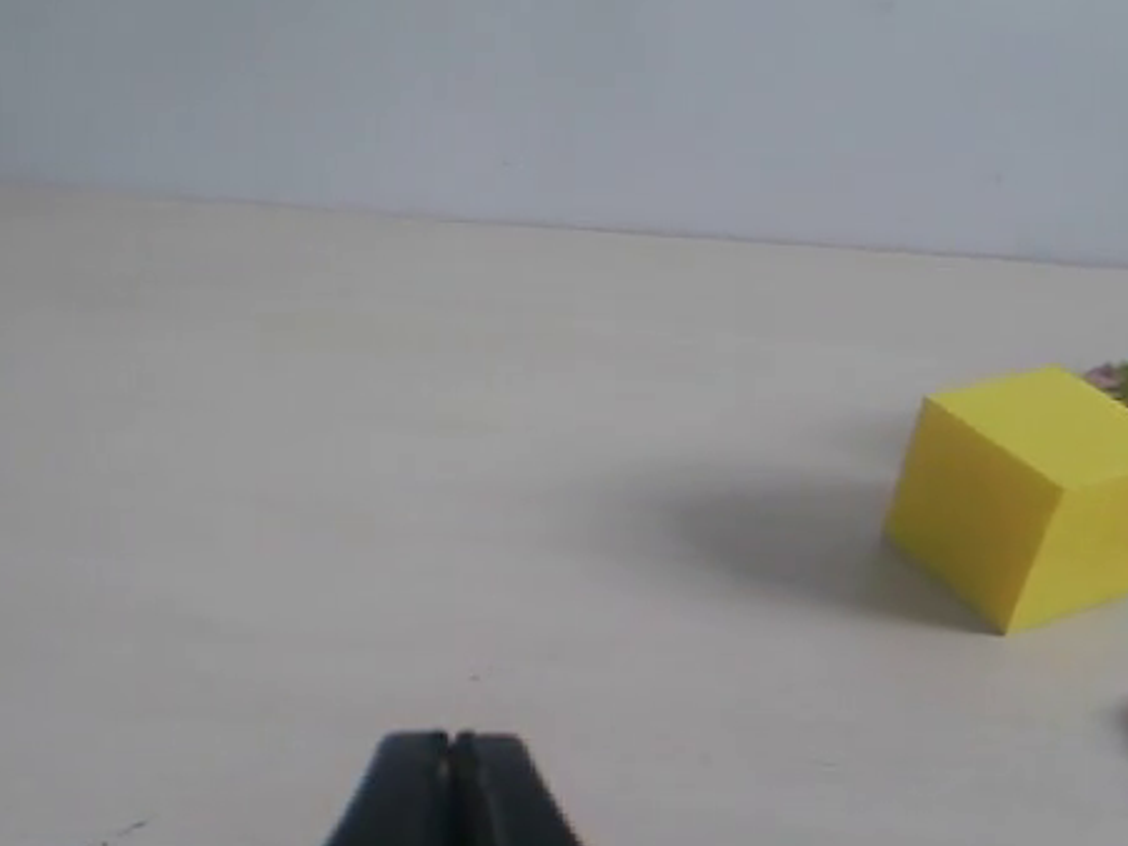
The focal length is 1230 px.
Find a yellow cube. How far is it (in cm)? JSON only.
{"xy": [1036, 494], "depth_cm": 37.7}
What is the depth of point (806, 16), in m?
0.593
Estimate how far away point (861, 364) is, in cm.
55.1
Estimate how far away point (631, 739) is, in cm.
35.8
